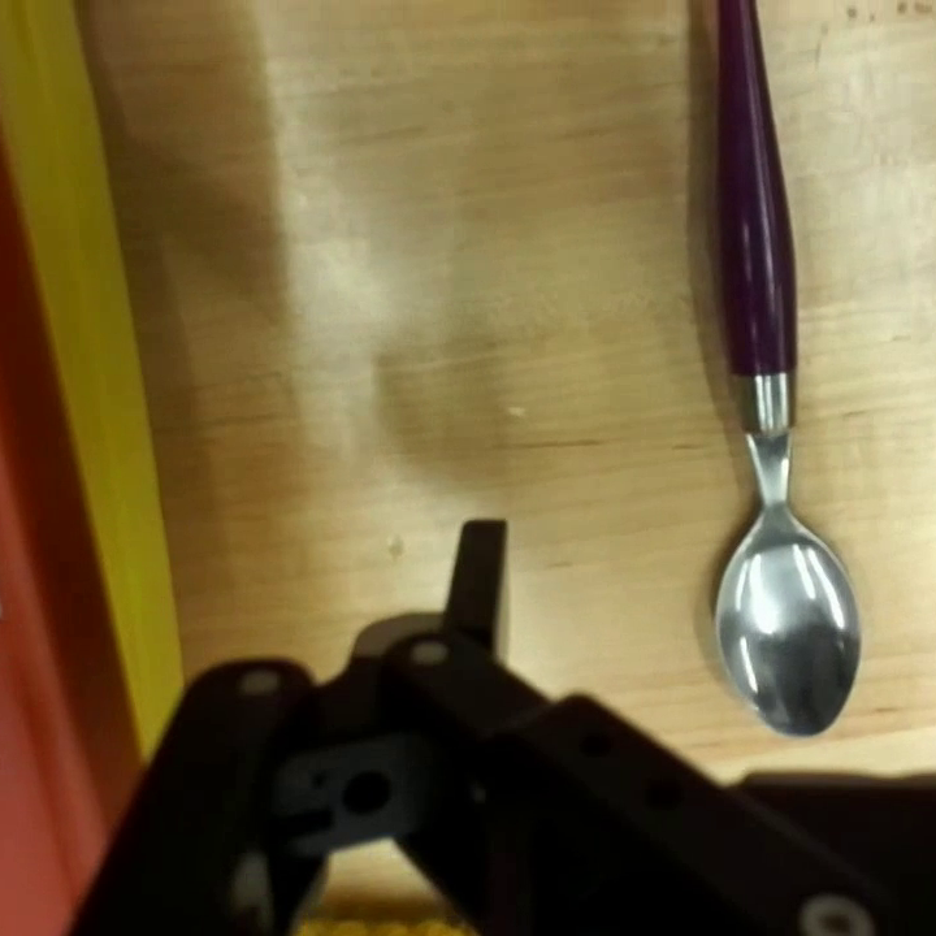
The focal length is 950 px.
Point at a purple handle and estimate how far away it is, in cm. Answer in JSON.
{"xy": [758, 255], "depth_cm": 17.8}
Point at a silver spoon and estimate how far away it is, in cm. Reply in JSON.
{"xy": [787, 615], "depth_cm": 21.0}
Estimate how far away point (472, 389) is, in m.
0.192
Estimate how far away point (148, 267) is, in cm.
17.9
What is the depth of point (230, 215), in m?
0.177
